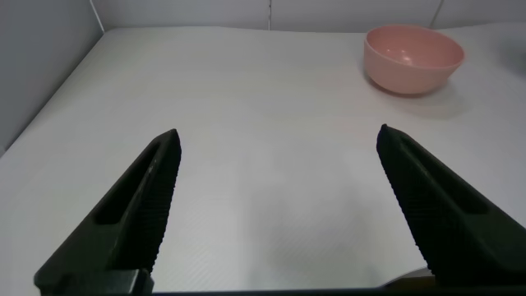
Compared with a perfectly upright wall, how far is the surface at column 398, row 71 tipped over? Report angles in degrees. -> 19°.
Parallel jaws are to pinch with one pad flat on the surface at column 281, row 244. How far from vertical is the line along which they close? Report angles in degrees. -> 0°.
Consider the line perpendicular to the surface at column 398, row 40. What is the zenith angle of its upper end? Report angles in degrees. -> 63°.
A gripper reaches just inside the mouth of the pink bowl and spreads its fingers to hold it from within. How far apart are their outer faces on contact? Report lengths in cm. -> 13 centimeters.
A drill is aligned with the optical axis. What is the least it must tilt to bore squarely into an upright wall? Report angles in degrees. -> 47°.
